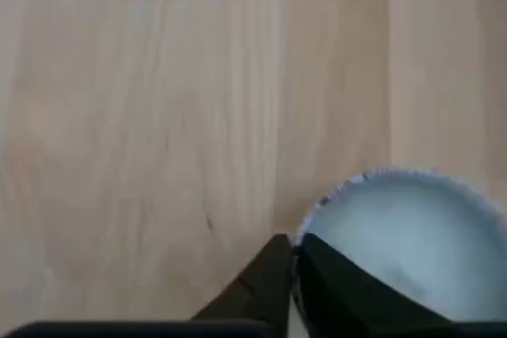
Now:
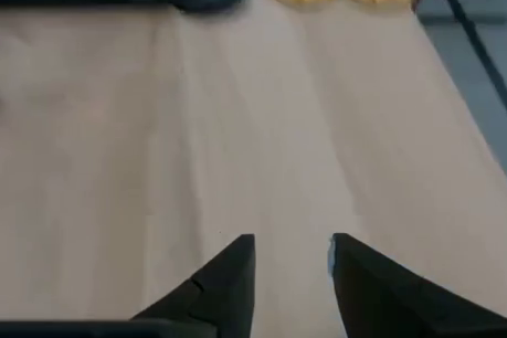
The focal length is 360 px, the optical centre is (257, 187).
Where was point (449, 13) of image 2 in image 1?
out of view
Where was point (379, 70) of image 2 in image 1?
out of view
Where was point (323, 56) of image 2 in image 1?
out of view
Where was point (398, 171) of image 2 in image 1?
out of view
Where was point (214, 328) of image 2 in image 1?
on the gripper
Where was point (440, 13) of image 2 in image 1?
out of view
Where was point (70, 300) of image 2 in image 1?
out of view
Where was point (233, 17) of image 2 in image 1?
out of view
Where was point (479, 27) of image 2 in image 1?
out of view
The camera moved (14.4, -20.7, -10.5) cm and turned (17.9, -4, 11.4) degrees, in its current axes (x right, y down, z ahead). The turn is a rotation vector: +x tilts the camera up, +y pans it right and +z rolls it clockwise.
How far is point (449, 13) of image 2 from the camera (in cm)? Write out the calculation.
Match in image 1: out of view, so can't triangulate
Depth by eye ≈ 199.5 cm
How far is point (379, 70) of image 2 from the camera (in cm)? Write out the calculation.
Match in image 1: out of view, so can't triangulate
Depth by eye ≈ 25.5 cm
